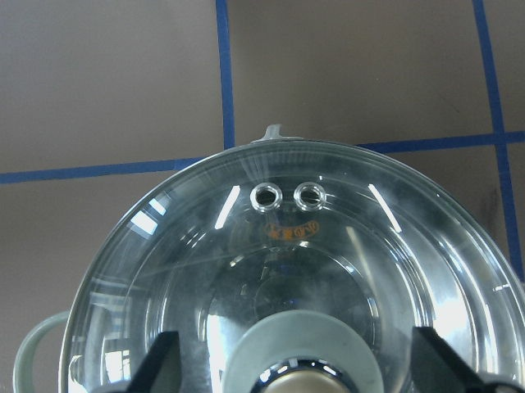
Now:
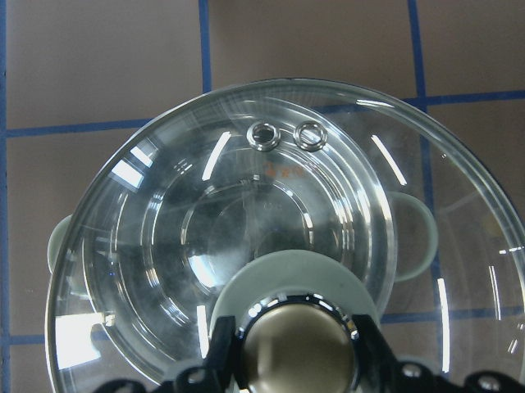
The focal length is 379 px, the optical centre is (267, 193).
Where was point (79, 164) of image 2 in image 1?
[66, 218]
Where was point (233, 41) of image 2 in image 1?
[261, 63]
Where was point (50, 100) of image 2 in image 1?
[30, 137]
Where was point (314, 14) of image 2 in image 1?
[361, 30]
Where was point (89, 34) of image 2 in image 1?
[80, 55]
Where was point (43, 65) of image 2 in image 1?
[23, 94]
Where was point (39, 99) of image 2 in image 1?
[17, 136]
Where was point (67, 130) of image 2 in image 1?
[51, 175]
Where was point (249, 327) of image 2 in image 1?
moved
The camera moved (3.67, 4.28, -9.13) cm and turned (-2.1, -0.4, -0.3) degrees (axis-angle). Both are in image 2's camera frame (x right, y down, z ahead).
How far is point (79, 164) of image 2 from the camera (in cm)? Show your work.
In image 1: (66, 218)
Lens distortion: small
Without the rotation = (66, 218) rotated by (2.1, 0.4, 0.3) degrees = (70, 203)
Shift in y = 203 - 164 = 39 px
Pixels from centre = 203 - 193 = 10 px
Depth = (focal length * move down - pixels from centre * move ahead) / shift = (379 * 4.28 - 10 * (-9.13)) / 39 = (1622.12 - (-91.3)) / 39 = 1713.42 / 39 = 43.9 cm
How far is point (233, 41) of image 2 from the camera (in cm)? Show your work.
In image 1: (261, 63)
Lens distortion: small
Without the rotation = (261, 63) rotated by (2.1, 0.4, 0.3) degrees = (264, 47)
Shift in x = 264 - 233 = 31 px
Pixels from centre = 264 - 267 = -3 px
Depth = (focal length * move right - pixels from centre * move ahead) / shift = (379 * 3.67 - (-3) * (-9.13)) / 31 = (1390.93 - 27.39) / 31 = 1363.54 / 31 = 44.0 cm
